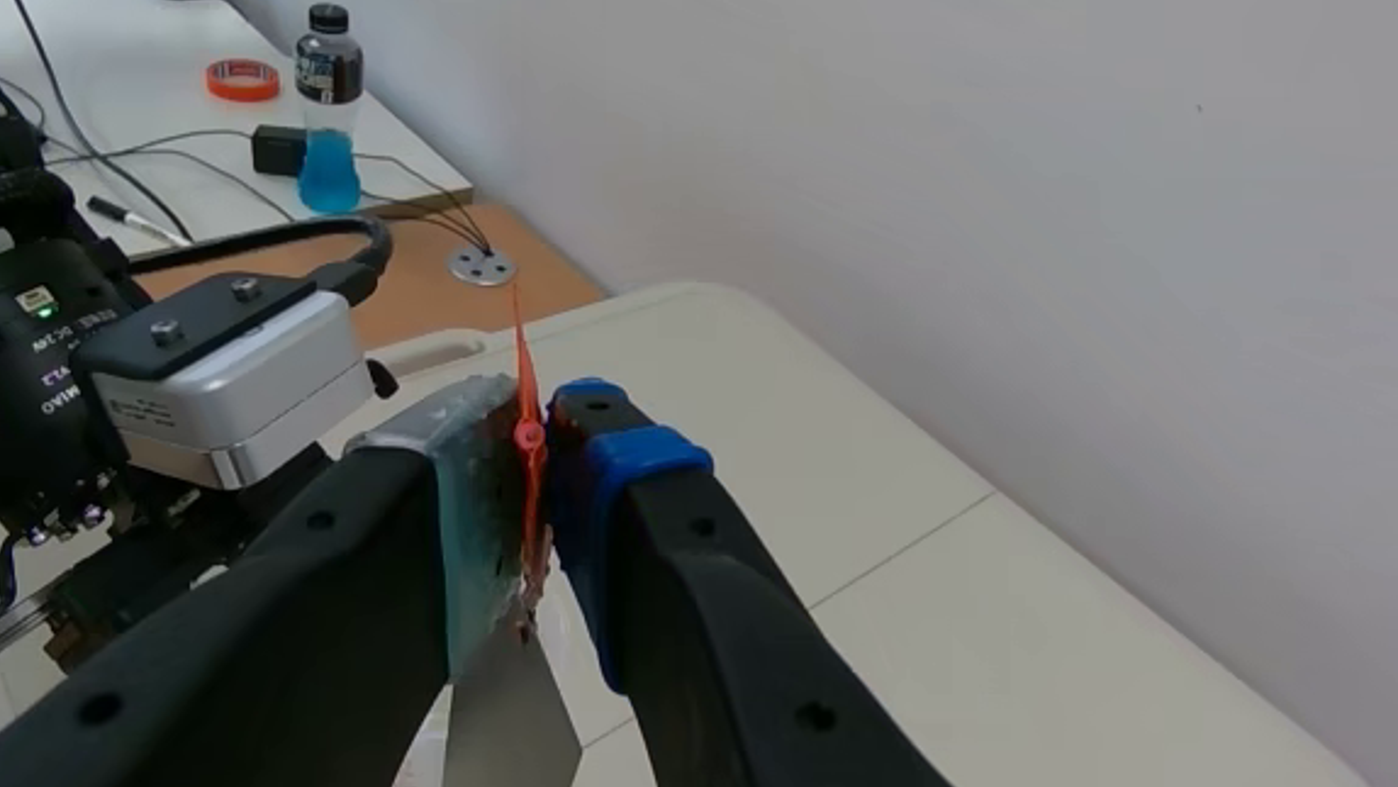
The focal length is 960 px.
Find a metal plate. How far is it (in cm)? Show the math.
Location: (476, 266)
Edges: (448, 262), (516, 271)
Span in pixels = √((516 − 448)² + (271 − 262)²) = 69 px
Actual span ≈ 7.7 cm
Distance = focal length × actual span ÷ span in pixels = 960 × 7.7 ÷ 69 = 107.1 cm
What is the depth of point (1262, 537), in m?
0.610
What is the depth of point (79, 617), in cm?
22.2
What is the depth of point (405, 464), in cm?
10.1
